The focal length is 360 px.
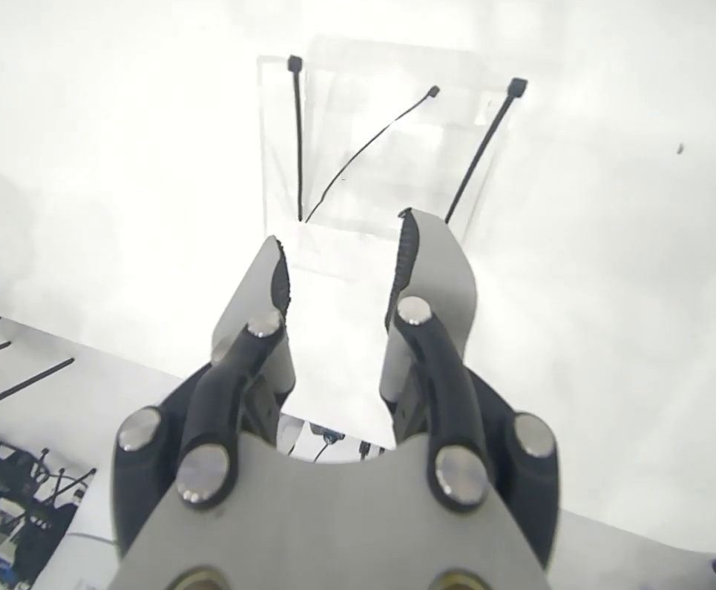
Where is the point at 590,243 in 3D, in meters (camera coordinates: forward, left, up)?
(0.167, -0.115, 0.027)

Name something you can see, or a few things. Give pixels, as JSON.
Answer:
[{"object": "clear stand", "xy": [383, 197]}]

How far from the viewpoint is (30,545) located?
3328 millimetres

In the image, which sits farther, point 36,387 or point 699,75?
point 36,387

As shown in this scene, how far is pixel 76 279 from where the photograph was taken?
11.23 inches

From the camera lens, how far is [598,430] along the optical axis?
24.7cm

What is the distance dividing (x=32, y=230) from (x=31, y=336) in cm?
245.3

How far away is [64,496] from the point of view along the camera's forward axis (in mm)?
3504

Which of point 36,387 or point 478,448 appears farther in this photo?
point 36,387

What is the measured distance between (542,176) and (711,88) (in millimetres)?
60

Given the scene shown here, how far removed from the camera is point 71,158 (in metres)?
0.204

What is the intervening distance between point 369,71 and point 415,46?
22 millimetres

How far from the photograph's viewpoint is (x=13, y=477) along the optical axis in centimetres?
328.3

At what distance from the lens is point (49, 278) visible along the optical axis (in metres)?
0.294

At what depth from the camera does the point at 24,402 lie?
2685 mm

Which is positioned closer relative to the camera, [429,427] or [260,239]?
[429,427]

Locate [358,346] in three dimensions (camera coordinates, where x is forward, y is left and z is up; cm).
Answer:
(25.2, -0.2, -3.4)

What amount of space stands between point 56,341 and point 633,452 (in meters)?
2.583
